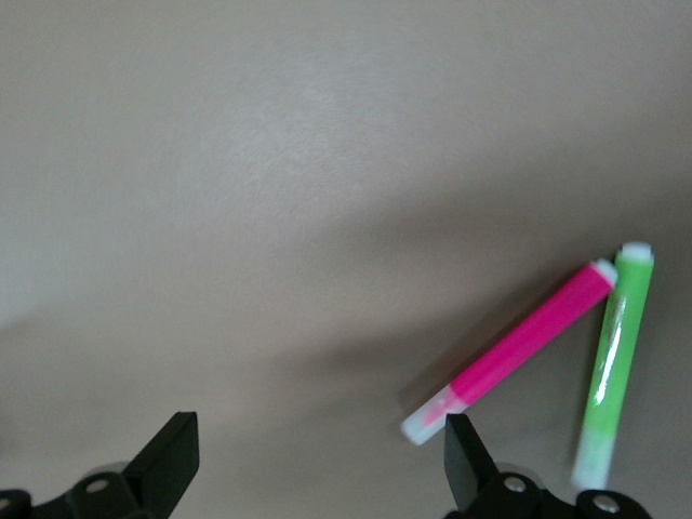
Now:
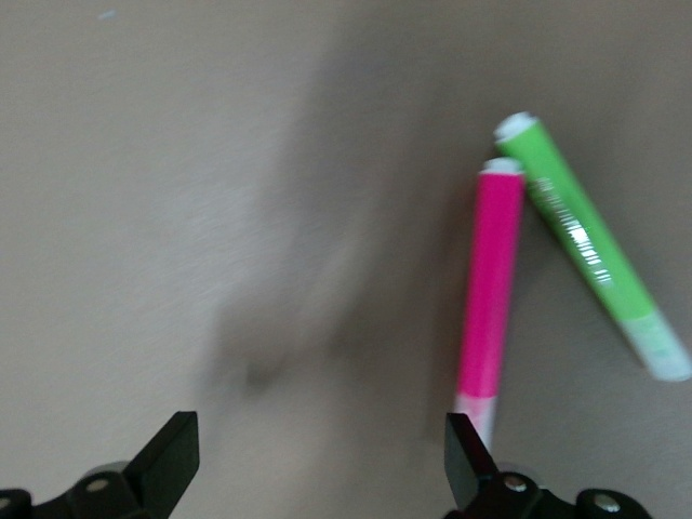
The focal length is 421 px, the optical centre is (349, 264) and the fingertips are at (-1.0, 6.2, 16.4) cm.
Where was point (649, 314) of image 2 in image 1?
[607, 437]
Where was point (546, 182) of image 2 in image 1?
[623, 306]
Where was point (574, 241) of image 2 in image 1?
[605, 356]
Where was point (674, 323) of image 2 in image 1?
[614, 457]
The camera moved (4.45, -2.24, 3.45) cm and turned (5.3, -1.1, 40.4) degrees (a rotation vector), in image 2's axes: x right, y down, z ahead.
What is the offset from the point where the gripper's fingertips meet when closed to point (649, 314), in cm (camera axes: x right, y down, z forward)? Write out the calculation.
Match in image 1: (607, 437)
Lens distortion: small
Corrected for the turn = (607, 437) rotated by (-5.3, 1.1, -40.4) degrees = (689, 261)
Shift in y = 261 - 314 = -53 px
Pixels from centre = 261 - 264 = -3 px
Depth = (focal length * move down - pixels from centre * move ahead) / shift = (421 * (-2.24) - (-3) * 3.45) / (-53) = (-943.04 - (-10.35)) / (-53) = -932.69 / (-53) = 17.6 cm
Right of the camera ≈ 12.7 cm
Down from the camera ≈ 2.1 cm
From the fingertips = (right, down, depth) - fingertips = (12.7, 2.1, 17.6) - (-1.0, 6.2, 16.4) = (13.7, -4.1, 1.2) cm
If I closed now, would that point be between the fingertips? no
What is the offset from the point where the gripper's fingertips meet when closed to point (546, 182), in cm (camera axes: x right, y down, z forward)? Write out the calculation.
Match in image 1: (623, 306)
Lens distortion: small
Corrected for the turn = (623, 306) rotated by (-5.3, 1.1, -40.4) degrees = (607, 151)
Shift in x = 607 - 546 = 61 px
Pixels from centre = 607 - 349 = 258 px
Depth = (focal length * move right - pixels from centre * move ahead) / shift = (421 * 4.45 - 258 * 3.45) / 61 = (1873.45 - 890.1) / 61 = 983.35 / 61 = 16.1 cm
Right of the camera = (x - centre x) * depth / focal length = (546 - 349) * 16.1 / 421 = 7.5 cm
Down from the camera = (y - centre y) * depth / focal length = (182 - 264) * 16.1 / 421 = -3.1 cm
From the fingertips = (right, down, depth) - fingertips = (7.5, -3.1, 16.1) - (-1.0, 6.2, 16.4) = (8.5, -9.3, -0.3) cm
If I closed now, would that point be between the fingertips? no
